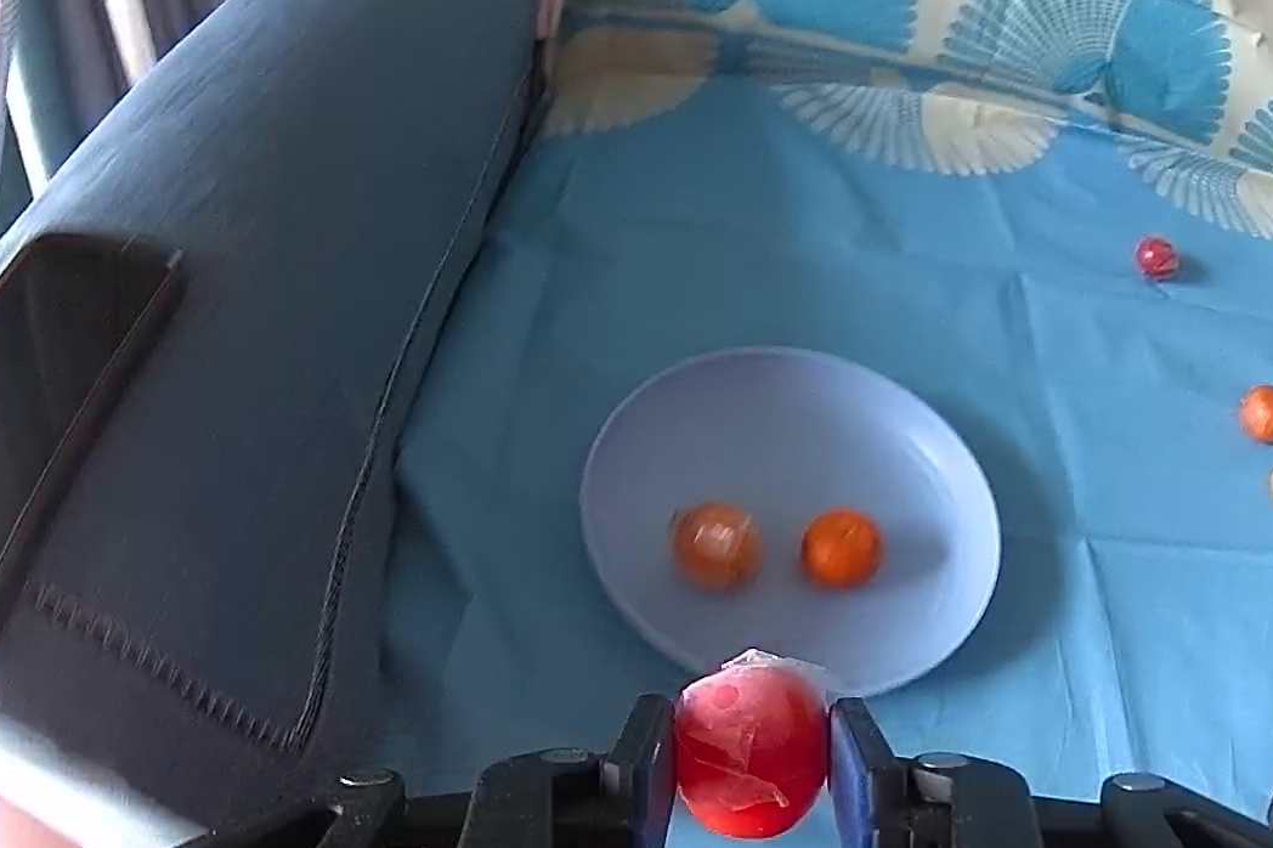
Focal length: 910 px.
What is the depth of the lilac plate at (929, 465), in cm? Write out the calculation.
True size ≈ 19.9 cm
Edges: (581, 479), (1000, 558)
Size in the image = sqrt((1000 - 581)^2 + (558 - 479)^2) = 426 px
Distance from the camera = focal length * true size / size in the image = 910 * 19.9 / 426 = 42.5 cm
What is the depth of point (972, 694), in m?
0.40
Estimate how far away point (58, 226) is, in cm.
26.6
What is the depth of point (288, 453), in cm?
30.9
